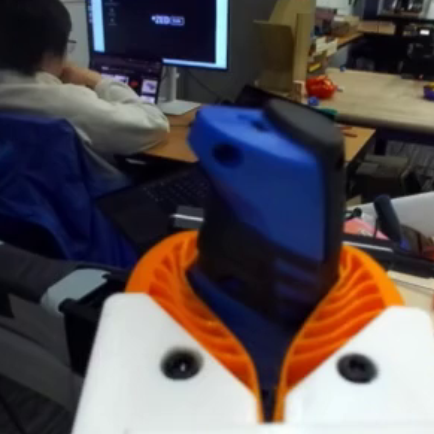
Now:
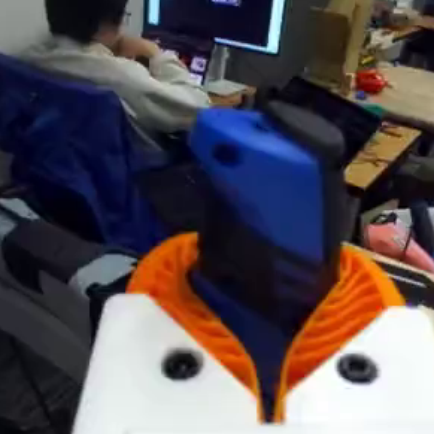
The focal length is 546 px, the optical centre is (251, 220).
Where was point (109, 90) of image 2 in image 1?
[61, 118]
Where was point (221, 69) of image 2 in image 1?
[172, 89]
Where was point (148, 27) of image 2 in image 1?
[94, 55]
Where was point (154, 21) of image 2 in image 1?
[100, 49]
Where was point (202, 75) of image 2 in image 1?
[154, 97]
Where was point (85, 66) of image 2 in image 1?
[34, 97]
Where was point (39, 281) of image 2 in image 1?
[9, 305]
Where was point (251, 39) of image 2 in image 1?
[199, 57]
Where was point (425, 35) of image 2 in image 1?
[367, 39]
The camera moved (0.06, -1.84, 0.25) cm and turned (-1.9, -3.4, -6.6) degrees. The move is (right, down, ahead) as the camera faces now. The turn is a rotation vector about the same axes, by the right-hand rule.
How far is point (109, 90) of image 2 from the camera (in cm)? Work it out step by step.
Match in image 1: (61, 118)
Lens distortion: small
With the camera's turn undone = (61, 118) rotated by (1.9, 3.4, 6.6) degrees = (109, 82)
Shift in y = 82 − 90 = -8 px, too small to triangulate
Estimated depth ≈ 140.3 cm
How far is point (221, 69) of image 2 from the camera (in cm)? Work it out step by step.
Match in image 1: (172, 89)
Lens distortion: small
With the camera's turn undone = (172, 89) rotated by (1.9, 3.4, 6.6) degrees = (221, 64)
Shift in y = 64 − 69 = -5 px, too small to triangulate
Estimated depth ≈ 209.5 cm
